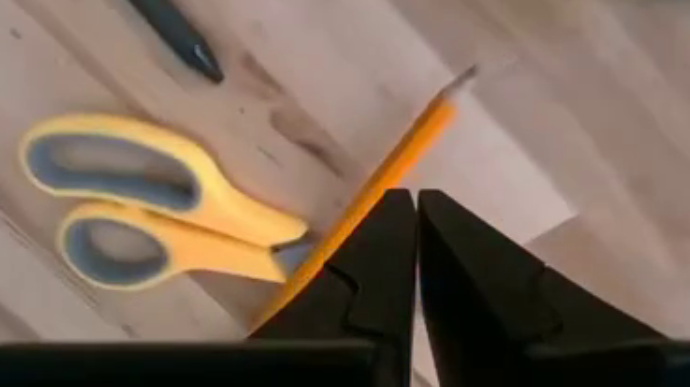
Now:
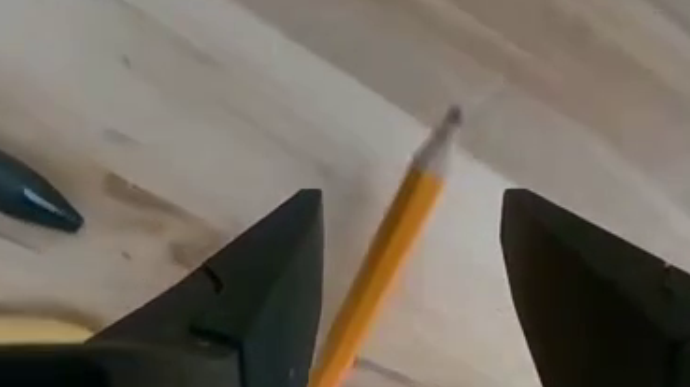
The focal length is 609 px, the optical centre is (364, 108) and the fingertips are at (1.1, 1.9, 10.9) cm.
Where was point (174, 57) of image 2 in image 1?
out of view
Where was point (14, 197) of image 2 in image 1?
[188, 49]
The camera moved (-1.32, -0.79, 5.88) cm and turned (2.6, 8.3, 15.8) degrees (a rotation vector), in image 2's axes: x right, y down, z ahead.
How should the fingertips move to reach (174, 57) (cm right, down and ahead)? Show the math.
In image 1: out of view, so can't triangulate
Estimated depth ≈ 11.5 cm
Right of the camera = (x − centre x) × depth ÷ focal length = (174 − 364) × 11.5 ÷ 609 = -3.6 cm
Down from the camera = (y − centre y) × depth ÷ focal length = (57 − 108) × 11.5 ÷ 609 = -1.0 cm
From the fingertips = (right, down, depth) − fingertips = (-3.6, -1.0, 11.5) − (1.1, 1.9, 10.9) = (-4.7, -2.9, 0.6) cm
If I closed now, would that point be between the fingertips? no
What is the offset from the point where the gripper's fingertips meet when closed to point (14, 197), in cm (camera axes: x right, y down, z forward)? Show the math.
In image 1: (188, 49)
Lens distortion: small
With the camera's turn undone = (188, 49) rotated by (-2.6, -8.3, -15.8) degrees = (83, 139)
Parallax in x = 83 − 14 = 69 px
Pixels from centre = 83 − 364 = -281 px
Depth = (focal length × move right − pixels from centre × move ahead) ÷ parallax = (609 × (-1.32) − (-281) × 5.88) ÷ 69 = (-803.88 − (-1652.28)) ÷ 69 = 848.4 ÷ 69 = 12.3 cm
Right of the camera = (x − centre x) × depth ÷ focal length = (14 − 364) × 12.3 ÷ 609 = -7.1 cm
Down from the camera = (y − centre y) × depth ÷ focal length = (197 − 108) × 12.3 ÷ 609 = 1.8 cm
From the fingertips = (right, down, depth) − fingertips = (-7.1, 1.8, 12.3) − (1.1, 1.9, 10.9) = (-8.2, -0.1, 1.4) cm
If I closed now, would that point be between the fingertips? no
